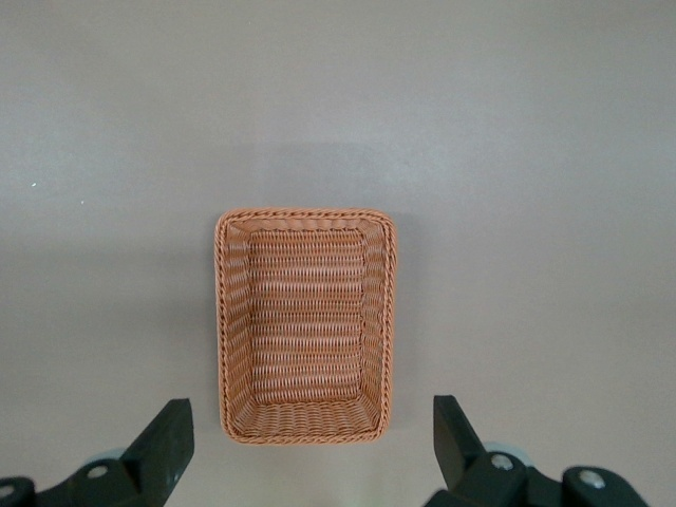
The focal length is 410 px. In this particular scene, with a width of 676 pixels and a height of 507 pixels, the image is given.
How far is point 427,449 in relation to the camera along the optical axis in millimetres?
664

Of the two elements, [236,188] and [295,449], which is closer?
[236,188]

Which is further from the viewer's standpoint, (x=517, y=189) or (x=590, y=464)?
(x=590, y=464)

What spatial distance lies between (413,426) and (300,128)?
1.628ft

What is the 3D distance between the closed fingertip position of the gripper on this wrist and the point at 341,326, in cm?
46.6

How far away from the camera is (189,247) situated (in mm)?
606

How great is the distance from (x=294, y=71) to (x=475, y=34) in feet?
0.866

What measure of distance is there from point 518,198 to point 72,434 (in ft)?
2.559

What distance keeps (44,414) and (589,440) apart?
2.875 ft

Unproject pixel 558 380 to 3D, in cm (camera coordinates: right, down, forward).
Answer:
(35.1, 20.3, 65.5)

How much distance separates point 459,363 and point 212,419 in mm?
401

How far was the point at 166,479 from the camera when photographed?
12.6 cm

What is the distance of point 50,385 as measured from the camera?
623 millimetres

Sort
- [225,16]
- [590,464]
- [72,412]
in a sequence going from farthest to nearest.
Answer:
[590,464], [72,412], [225,16]

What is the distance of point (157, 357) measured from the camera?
62.5 centimetres

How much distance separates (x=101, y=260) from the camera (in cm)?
60.3

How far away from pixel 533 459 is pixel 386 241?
17.98 inches

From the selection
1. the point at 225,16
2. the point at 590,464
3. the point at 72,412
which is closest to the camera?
the point at 225,16

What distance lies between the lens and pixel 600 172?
61.0cm

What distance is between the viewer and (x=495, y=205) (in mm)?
613

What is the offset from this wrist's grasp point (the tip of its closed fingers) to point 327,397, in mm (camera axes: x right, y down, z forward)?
(-9, 166, 481)

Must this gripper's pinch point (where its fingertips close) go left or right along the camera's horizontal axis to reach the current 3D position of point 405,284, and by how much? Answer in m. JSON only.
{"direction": "right", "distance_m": 0.109}

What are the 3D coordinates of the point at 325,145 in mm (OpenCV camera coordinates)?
(-21, -159, 592)

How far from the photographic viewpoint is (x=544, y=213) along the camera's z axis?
0.617m

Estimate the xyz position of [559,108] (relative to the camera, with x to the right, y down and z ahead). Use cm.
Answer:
(32.1, -21.6, 59.5)

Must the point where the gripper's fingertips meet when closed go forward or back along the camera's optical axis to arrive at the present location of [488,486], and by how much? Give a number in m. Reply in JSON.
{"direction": "back", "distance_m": 0.069}

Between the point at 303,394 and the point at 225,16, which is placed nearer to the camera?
the point at 225,16
